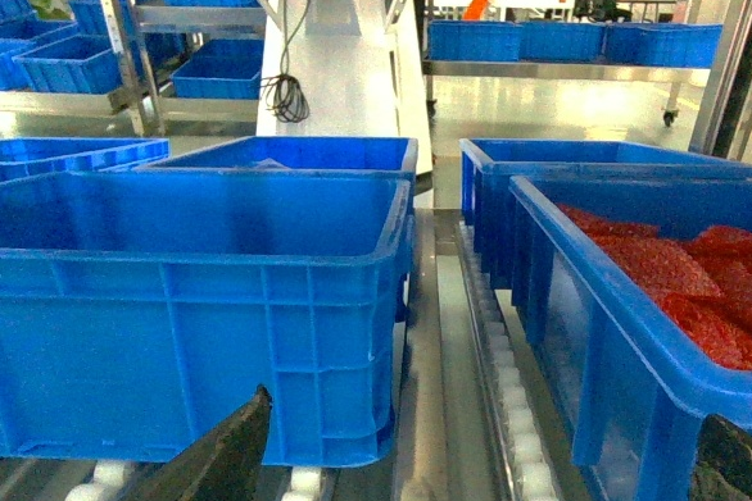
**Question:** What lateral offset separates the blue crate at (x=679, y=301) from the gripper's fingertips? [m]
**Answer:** My estimate is 0.206 m to the right.

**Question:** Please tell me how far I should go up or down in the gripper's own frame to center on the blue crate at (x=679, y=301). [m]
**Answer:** Move the gripper 0.146 m down.

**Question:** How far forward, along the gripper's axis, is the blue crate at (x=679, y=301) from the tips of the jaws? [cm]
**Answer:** 29.7 cm more.

